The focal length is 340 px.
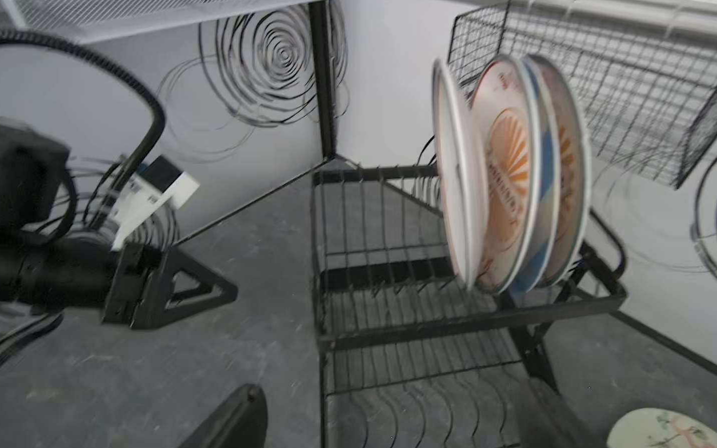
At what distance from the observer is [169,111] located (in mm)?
618

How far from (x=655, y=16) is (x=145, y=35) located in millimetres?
696

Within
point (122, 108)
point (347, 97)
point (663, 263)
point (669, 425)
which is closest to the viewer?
point (669, 425)

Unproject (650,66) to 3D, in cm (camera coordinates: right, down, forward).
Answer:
(35.6, -18.0, 36.7)

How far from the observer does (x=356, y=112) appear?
82.5cm

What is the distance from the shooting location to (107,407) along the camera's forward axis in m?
0.469

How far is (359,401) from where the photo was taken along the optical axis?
0.453 m

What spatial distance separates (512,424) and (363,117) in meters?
0.653

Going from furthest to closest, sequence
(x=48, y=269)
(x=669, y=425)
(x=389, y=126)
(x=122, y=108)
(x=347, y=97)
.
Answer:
1. (x=347, y=97)
2. (x=389, y=126)
3. (x=122, y=108)
4. (x=669, y=425)
5. (x=48, y=269)

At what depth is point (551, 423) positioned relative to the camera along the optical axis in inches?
2.86

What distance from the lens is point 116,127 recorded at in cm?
57.6

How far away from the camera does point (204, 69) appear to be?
62.5 centimetres

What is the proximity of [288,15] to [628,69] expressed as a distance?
611 millimetres

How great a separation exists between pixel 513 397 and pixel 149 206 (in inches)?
18.39

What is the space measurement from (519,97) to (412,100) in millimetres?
466

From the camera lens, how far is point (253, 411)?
0.299 ft

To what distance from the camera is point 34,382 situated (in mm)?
497

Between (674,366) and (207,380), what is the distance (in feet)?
2.214

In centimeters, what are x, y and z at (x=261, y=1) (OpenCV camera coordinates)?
(-15.8, -34.6, 55.5)

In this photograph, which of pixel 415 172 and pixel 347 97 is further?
pixel 347 97

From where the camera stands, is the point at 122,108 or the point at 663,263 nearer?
the point at 663,263

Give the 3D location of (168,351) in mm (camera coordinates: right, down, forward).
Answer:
(-268, 170, 519)
